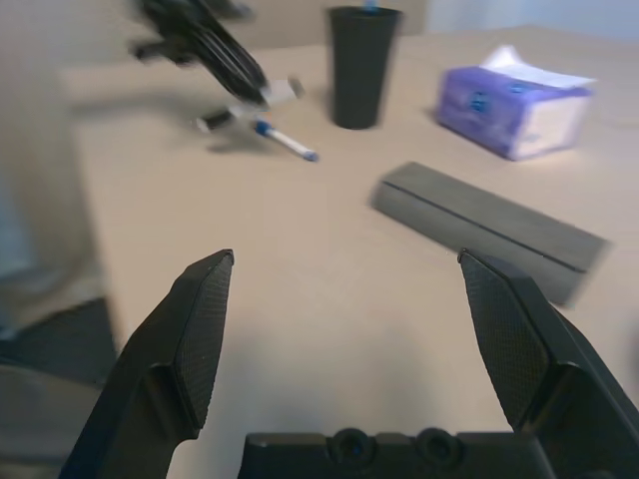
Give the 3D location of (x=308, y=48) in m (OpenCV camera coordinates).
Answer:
(-0.013, -0.382, 0.778)

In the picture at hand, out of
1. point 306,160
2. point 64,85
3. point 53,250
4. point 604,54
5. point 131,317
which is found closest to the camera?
point 131,317

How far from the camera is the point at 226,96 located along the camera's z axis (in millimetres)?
550

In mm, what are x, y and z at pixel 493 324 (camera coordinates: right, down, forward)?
(48, 23, 104)

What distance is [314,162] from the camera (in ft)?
1.323

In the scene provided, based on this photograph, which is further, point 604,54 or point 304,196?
point 604,54

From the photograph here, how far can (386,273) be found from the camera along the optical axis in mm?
274

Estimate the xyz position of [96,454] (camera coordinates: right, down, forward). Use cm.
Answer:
(-3.4, 3.4, 6.1)

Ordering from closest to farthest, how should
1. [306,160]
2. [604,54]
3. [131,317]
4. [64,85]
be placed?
[131,317]
[306,160]
[64,85]
[604,54]

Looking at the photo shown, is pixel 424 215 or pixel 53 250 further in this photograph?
pixel 53 250

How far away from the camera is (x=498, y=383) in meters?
0.100

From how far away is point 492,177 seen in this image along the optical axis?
1.257ft

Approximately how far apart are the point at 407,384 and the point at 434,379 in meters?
0.015

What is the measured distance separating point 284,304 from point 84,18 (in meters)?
1.027

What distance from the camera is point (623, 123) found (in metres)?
0.497

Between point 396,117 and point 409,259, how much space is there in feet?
0.922

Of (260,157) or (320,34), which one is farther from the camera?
(320,34)

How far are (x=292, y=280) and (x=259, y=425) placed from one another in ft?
0.332

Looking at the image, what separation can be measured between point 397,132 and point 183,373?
43.5 cm

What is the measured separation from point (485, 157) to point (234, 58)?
27.4cm

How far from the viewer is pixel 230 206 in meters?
0.337

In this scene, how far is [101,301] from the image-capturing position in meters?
1.301

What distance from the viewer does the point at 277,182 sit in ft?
1.216
